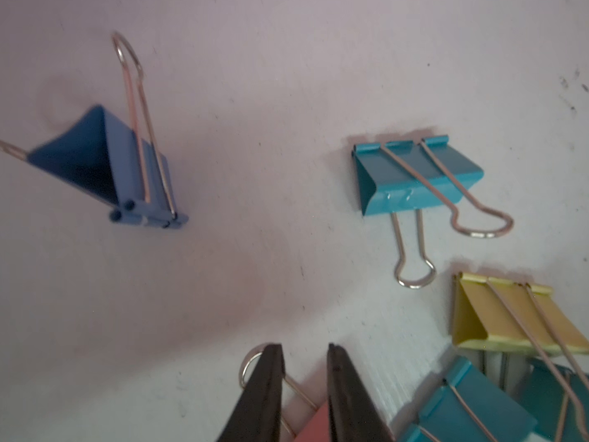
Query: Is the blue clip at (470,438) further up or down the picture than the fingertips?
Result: down
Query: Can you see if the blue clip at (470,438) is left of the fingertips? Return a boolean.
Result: false
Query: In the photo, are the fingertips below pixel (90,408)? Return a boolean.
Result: false
